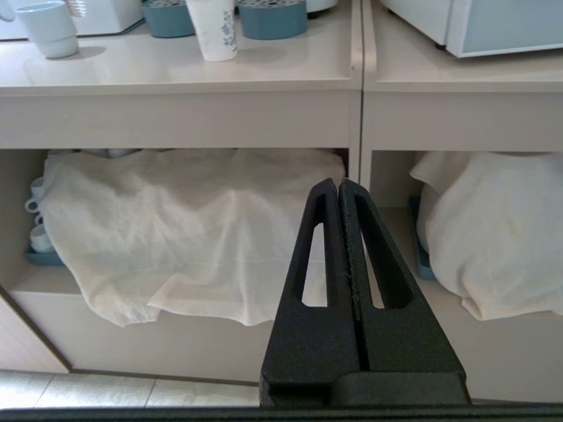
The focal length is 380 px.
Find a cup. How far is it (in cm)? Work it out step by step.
Pixel: (214, 29)
Edge pixels: (195, 31), (235, 29)
Size in pixels = √((235 - 195)² + (31 - 29)²) = 40 px
Real size ≈ 5.7 cm
Depth = focal length · real size / size in pixels = 380 · 5.7 / 40 = 54.1 cm
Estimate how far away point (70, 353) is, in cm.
105.8
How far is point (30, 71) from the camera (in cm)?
59.3
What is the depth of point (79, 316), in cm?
92.7
